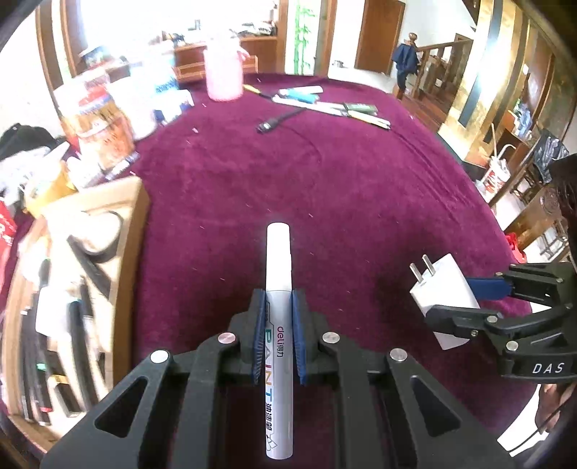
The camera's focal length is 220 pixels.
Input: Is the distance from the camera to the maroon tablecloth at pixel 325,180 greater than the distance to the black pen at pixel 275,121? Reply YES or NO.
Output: NO.
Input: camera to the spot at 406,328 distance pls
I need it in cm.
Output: 16.9 cm.
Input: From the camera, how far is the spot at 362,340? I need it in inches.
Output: 6.5 in.
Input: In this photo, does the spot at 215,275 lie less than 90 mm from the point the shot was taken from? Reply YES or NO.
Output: NO.
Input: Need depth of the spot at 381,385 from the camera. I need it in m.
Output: 0.062 m.
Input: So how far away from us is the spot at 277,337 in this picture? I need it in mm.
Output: 106 mm.
